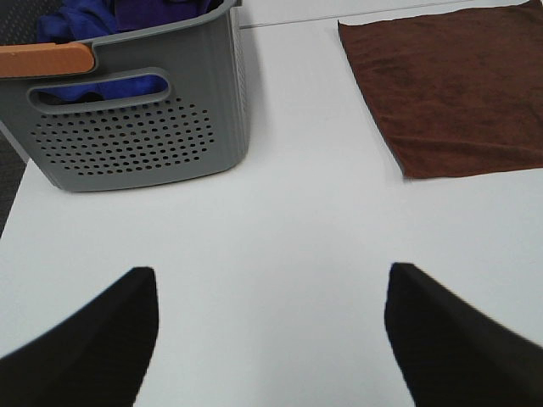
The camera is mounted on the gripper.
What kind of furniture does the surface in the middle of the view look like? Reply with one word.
Table
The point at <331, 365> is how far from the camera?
Approx. 0.338m.
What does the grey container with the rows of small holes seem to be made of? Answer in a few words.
Molded plastic
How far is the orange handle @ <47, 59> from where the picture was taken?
Approx. 0.322m.
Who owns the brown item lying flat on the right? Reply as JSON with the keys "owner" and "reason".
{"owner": null, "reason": "The photo doesn't show who it belongs to."}
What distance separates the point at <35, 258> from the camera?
Approx. 0.424m.
